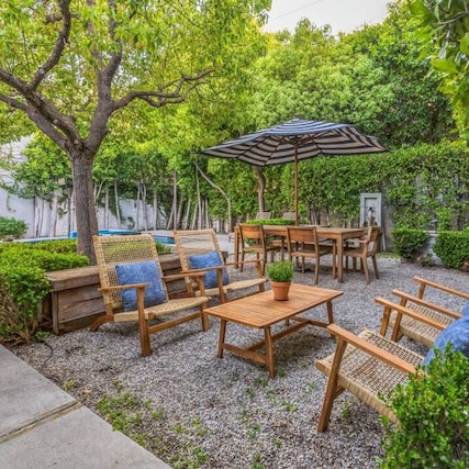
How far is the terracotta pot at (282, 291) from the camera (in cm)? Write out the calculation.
Edge pixels: (270, 284), (291, 284)
Physical size ~ 18.1 cm
Size in the image = 291 - 270 = 21 px
Focal length ~ 330 px
Depth = focal length * physical size / size in the image = 330 * 18.1 / 21 = 284.4 cm
